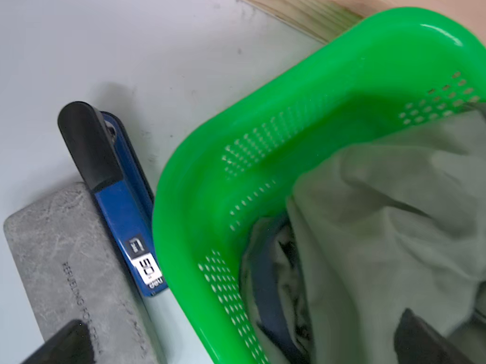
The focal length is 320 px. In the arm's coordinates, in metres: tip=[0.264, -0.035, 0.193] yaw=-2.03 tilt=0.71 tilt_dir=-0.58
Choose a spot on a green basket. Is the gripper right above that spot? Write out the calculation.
Green basket: pixel (400, 72)
Where the gripper would land: (228, 281)
Offset right in the picture: about 0.143 m
Offset up in the picture: about 0.153 m
Picture right, in the arm's axes = (cos(yaw), sin(yaw)) = (cos(-2.03), sin(-2.03)) = (-0.443, -0.896)
Picture up, in the arm's axes = (-sin(yaw), cos(yaw)) = (0.896, -0.443)
Move = offset right * picture right + offset up * picture up = 0.143 * (-0.443, -0.896) + 0.153 * (0.896, -0.443) = (0.074, -0.196) m
Goal = tip + move = (0.264, -0.035) + (0.074, -0.196) = (0.338, -0.231) m
Distance to move = sqrt(0.074^2 + (-0.196)^2) = 0.210 m
Lined up (within 0.02 m)? 0.210 >= 0.02, so no
